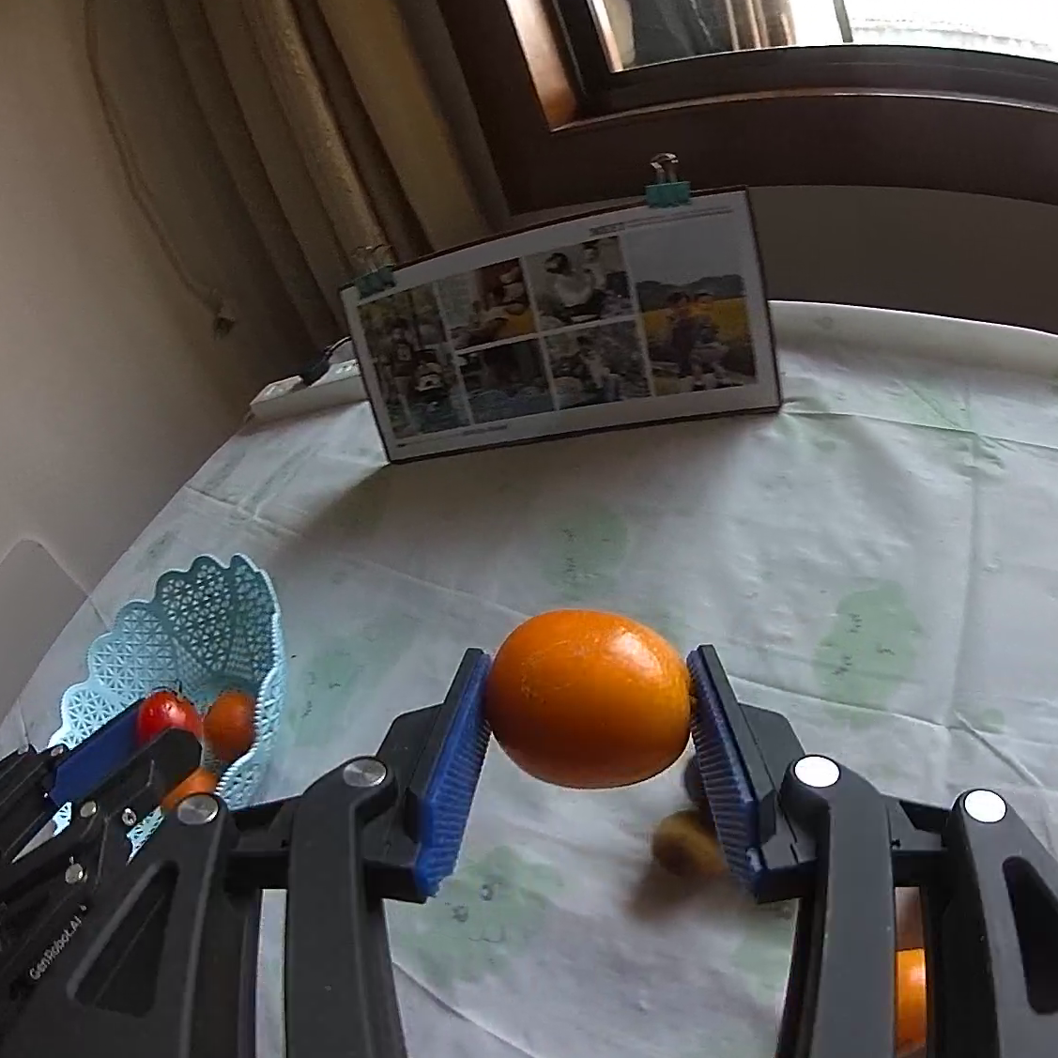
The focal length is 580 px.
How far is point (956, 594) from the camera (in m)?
0.22
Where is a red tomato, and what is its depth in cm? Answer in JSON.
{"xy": [164, 707], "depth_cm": 15.6}
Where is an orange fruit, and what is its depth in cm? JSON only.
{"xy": [587, 694], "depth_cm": 10.0}
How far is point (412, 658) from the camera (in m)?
0.29
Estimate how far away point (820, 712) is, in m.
0.21
